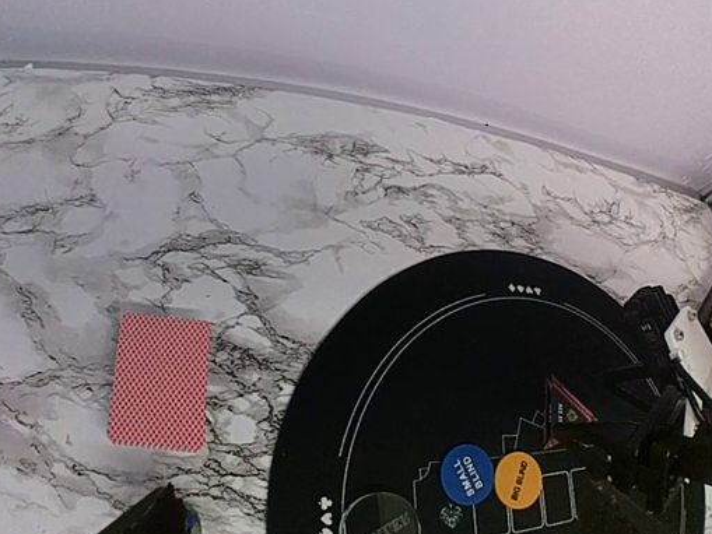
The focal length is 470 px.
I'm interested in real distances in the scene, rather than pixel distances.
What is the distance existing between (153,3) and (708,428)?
1.878ft

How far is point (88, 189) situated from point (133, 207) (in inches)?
1.79

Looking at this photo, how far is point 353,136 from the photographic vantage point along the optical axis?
0.471m

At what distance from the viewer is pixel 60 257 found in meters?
0.318

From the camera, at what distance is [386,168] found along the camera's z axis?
1.527 feet

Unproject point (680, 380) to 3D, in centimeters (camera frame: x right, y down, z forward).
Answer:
(19.4, 6.8, 23.1)

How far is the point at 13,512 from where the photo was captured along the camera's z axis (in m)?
0.226

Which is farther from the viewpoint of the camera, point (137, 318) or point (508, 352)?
point (508, 352)

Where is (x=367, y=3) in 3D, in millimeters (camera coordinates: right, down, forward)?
(9, -258, 413)

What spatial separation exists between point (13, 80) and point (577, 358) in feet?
2.094

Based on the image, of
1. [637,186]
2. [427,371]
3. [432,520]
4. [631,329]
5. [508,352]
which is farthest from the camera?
[637,186]

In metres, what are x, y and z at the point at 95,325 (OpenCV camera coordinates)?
(-0.189, 0.041, 0.306)

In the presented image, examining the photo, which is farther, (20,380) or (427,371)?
(427,371)

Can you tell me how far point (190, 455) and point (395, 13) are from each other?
0.431 m

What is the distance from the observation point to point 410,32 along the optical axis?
0.449 meters

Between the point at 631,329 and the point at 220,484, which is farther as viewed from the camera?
the point at 220,484

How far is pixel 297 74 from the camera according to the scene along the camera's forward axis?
490 mm

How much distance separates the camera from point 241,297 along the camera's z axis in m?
0.354

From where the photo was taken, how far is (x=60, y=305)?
11.92 inches

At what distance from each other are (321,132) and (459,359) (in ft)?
0.842

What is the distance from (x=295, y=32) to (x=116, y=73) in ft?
0.625

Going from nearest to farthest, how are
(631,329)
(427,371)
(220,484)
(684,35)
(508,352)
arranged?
1. (631,329)
2. (220,484)
3. (427,371)
4. (508,352)
5. (684,35)

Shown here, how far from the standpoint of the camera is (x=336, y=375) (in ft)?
1.135
